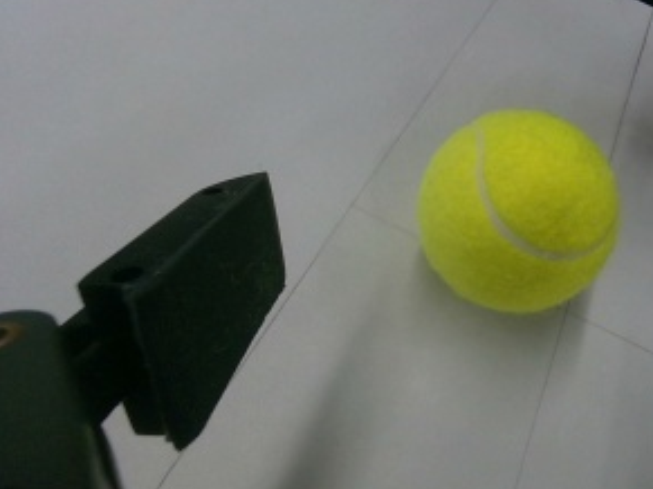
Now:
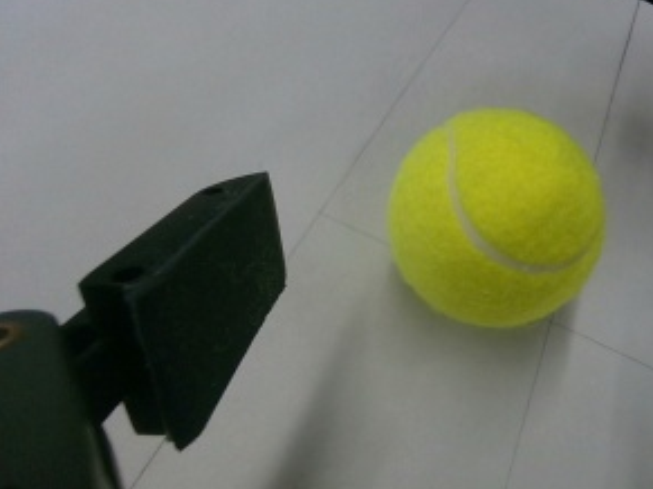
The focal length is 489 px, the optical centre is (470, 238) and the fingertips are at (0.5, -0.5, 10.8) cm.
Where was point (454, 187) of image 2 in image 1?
[482, 180]
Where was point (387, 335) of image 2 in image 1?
[412, 319]
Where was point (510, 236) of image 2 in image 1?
[533, 225]
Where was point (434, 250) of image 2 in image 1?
[462, 237]
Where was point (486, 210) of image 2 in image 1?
[511, 202]
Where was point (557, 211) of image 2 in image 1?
[576, 204]
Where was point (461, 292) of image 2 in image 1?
[485, 277]
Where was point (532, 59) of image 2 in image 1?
[551, 64]
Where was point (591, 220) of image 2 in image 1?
[606, 213]
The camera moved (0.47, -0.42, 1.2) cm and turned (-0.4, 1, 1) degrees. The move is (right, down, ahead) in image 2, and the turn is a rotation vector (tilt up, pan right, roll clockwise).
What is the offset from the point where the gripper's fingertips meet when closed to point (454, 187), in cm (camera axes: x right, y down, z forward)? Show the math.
Match in image 1: (482, 180)
Lens distortion: small
With the camera's turn undone = (482, 180) rotated by (0.4, -1, -1) degrees = (472, 176)
Disparity in x = 472 - 454 = 18 px
Pixels from centre = 472 - 470 = 2 px
Depth = (focal length * move right - pixels from centre * move ahead) / disparity = (489 * 0.47 - 2 * 1.2) / 18 = (229.83 - 2.4) / 18 = 227.43 / 18 = 12.6 cm
Right of the camera = (x - centre x) * depth / focal length = (454 - 470) * 12.6 / 489 = -0.4 cm
Down from the camera = (y - centre y) * depth / focal length = (187 - 238) * 12.6 / 489 = -1.3 cm
Offset = (right, down, depth) - fingertips = (-0.4, -1.3, 12.6) - (0.5, -0.5, 10.8) = (-0.9, -0.8, 1.8) cm
Would the fingertips close on that exact spot? no
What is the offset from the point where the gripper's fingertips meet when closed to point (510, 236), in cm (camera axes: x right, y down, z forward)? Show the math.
Match in image 1: (533, 225)
Lens distortion: small
With the camera's turn undone = (533, 225) rotated by (0.4, -1, -1) degrees = (524, 221)
Disparity in y = 221 - 236 = -15 px
Pixels from centre = 221 - 238 = -17 px
Depth = (focal length * move down - pixels from centre * move ahead) / disparity = (489 * (-0.42) - (-17) * 1.2) / (-15) = (-205.38 - (-20.4)) / (-15) = -184.98 / (-15) = 12.3 cm
Right of the camera = (x - centre x) * depth / focal length = (510 - 470) * 12.3 / 489 = 1.0 cm
Down from the camera = (y - centre y) * depth / focal length = (236 - 238) * 12.3 / 489 = -0.1 cm
Offset = (right, down, depth) - fingertips = (1.0, -0.1, 12.3) - (0.5, -0.5, 10.8) = (0.5, 0.4, 1.5) cm
Would the fingertips close on that exact spot? maybe
